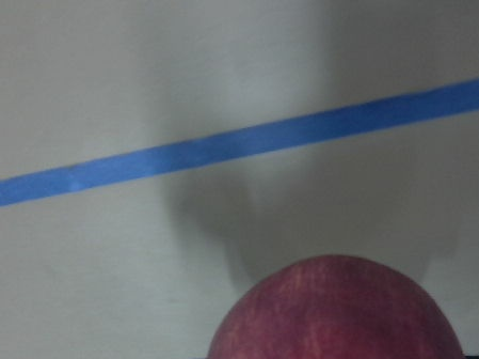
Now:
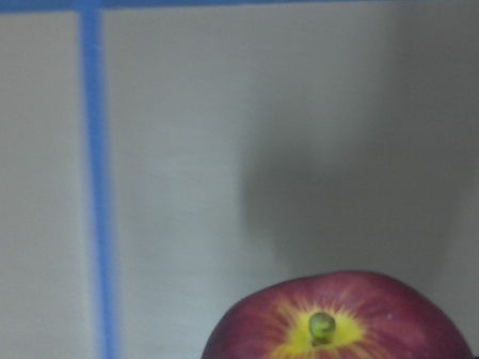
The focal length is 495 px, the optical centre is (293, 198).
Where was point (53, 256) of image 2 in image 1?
out of view
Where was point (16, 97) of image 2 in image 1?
out of view
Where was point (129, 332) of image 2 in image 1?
out of view
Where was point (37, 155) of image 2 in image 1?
out of view
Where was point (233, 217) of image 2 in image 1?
out of view
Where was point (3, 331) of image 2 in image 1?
out of view
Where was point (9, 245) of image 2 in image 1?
out of view
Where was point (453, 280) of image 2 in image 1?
out of view
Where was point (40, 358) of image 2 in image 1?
out of view
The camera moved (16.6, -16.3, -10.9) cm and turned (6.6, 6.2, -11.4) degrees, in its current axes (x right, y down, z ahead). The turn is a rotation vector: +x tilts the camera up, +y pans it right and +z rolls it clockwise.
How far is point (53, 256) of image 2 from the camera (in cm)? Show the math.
In image 1: out of view, so can't triangulate
Depth ≈ 23.9 cm
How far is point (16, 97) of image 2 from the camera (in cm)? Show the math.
In image 1: out of view, so can't triangulate
Depth ≈ 22.4 cm
